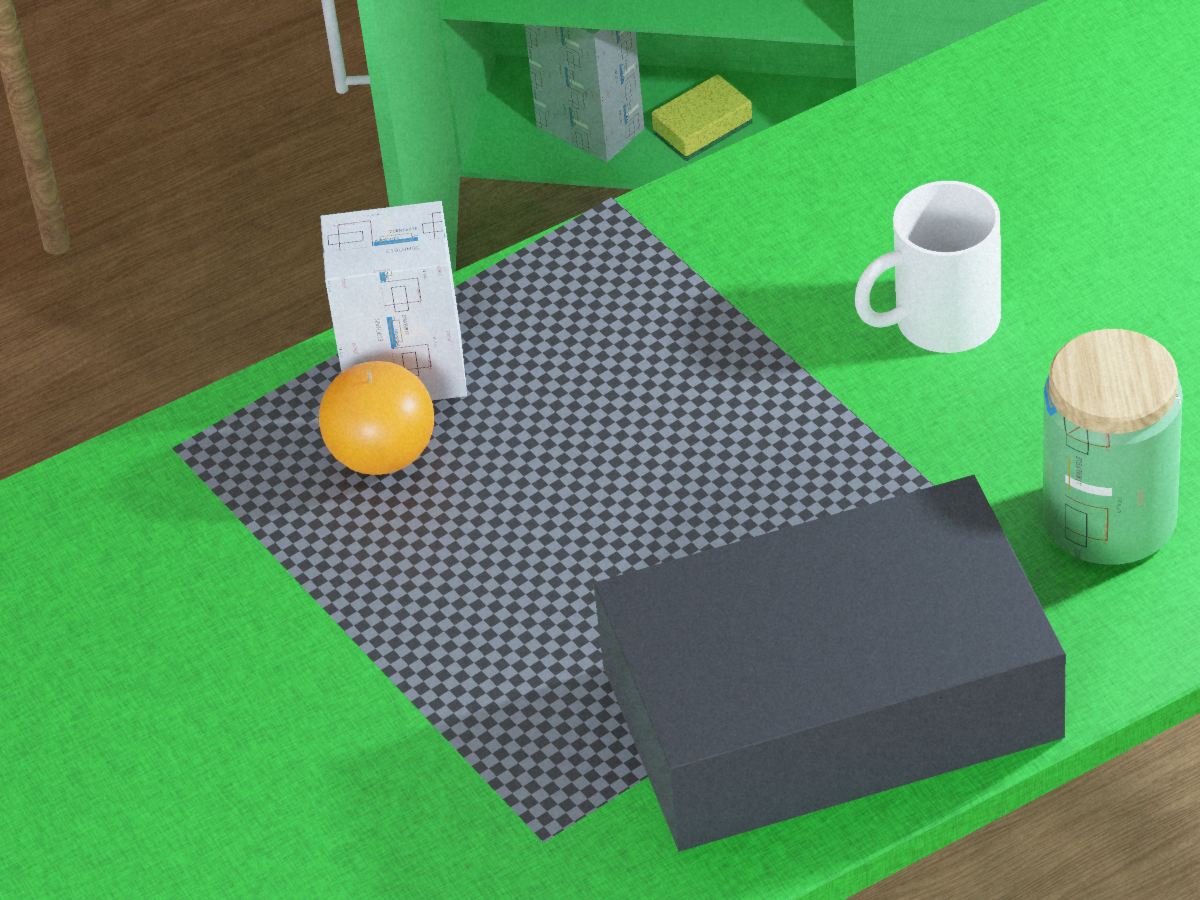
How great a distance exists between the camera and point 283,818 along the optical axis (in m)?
2.635

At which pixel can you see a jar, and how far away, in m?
[1111,447], 2.633 m

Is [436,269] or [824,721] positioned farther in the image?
[436,269]

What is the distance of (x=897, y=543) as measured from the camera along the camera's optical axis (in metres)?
2.638

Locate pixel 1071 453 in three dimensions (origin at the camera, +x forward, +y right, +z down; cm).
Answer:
(265.3, 30.2, 0.2)

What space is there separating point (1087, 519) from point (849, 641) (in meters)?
0.205

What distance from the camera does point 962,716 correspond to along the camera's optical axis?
8.470 ft

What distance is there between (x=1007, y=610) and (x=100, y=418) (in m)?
1.698

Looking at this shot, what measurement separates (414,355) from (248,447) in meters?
0.132

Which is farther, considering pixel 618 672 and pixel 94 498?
pixel 94 498

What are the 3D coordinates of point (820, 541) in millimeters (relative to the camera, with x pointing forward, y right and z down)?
(2644, 141, 58)

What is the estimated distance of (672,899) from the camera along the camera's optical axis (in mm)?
2569

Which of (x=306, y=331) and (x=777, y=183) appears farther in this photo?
(x=306, y=331)

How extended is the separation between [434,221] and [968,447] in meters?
0.392

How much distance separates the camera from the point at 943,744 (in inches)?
102.21

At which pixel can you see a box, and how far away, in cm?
(830, 661), 257.7 cm

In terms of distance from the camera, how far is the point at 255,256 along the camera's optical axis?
4.249 m

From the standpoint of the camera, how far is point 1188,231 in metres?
2.926

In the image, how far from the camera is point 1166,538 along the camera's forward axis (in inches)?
107.22
